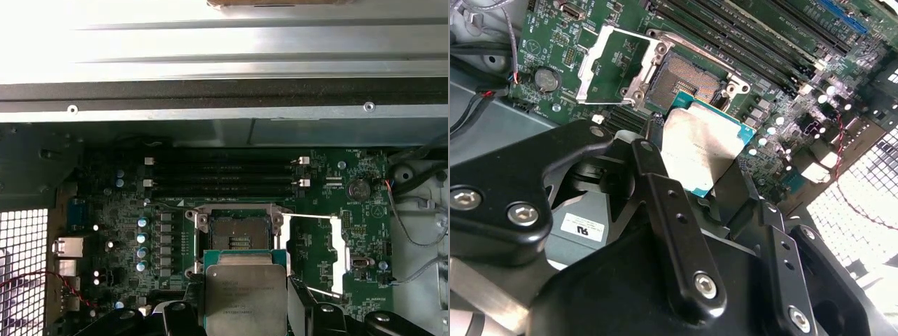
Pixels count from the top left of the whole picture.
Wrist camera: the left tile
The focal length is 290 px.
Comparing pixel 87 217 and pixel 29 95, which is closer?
pixel 29 95

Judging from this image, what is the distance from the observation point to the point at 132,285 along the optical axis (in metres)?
0.272

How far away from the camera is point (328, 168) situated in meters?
0.277

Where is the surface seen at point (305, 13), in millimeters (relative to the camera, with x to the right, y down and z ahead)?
(89, -168, 311)

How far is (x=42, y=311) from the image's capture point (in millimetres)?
237

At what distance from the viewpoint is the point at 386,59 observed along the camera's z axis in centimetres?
30.4

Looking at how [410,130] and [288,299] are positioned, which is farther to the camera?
[410,130]

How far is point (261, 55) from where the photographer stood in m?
0.310

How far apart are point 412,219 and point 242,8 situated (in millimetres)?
284

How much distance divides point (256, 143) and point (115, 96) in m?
0.158

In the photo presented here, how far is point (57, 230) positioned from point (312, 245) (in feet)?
0.766

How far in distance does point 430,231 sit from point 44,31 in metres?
0.466

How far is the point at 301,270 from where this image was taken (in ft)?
0.883

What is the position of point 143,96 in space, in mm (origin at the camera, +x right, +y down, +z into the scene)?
(-37, -33, 133)

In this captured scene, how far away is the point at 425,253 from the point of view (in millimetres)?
281

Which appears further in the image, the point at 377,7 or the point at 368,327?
the point at 377,7

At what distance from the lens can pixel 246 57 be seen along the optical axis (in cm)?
31.1

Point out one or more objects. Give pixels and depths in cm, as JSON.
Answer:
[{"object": "cpu cover", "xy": [337, 273], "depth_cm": 21.8}]
